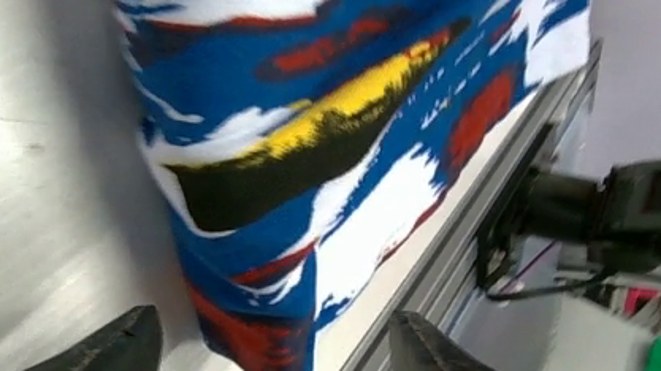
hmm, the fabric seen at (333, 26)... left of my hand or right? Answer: right
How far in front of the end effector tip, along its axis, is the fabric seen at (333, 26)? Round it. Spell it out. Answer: three inches
